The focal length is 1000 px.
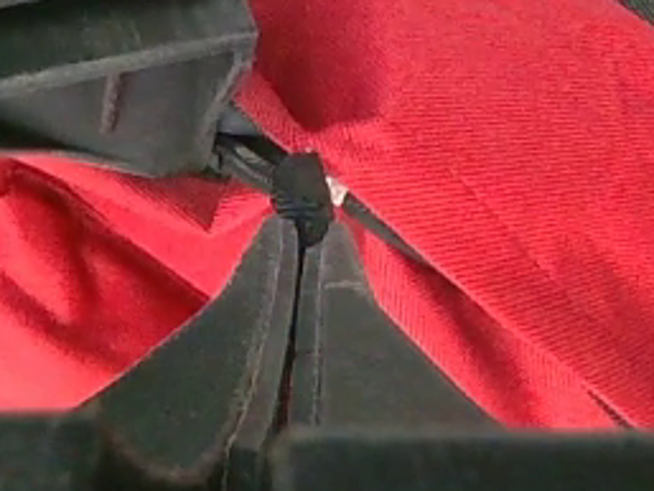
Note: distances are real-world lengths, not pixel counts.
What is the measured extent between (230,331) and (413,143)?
0.105 metres

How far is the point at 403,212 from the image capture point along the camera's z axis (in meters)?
0.195

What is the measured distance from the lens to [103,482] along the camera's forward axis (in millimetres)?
42

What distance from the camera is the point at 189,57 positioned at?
0.162 m

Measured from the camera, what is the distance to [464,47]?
0.213 meters

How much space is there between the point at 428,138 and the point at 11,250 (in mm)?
156

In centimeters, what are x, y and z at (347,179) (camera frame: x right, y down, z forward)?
(0.4, -1.3, 19.3)

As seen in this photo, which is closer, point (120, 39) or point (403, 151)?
point (120, 39)

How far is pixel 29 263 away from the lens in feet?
0.995

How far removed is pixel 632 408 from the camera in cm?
21.5

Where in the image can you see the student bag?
(548, 103)

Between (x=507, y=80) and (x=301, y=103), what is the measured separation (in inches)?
1.85

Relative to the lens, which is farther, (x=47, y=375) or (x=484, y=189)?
(x=47, y=375)

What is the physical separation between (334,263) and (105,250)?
0.201 metres

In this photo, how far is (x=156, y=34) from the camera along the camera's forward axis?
0.159 meters

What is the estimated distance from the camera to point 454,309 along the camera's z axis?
21.8 centimetres

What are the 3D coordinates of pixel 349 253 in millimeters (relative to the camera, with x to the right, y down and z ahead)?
(3, 1, 128)

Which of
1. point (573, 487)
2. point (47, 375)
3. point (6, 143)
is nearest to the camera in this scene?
point (573, 487)
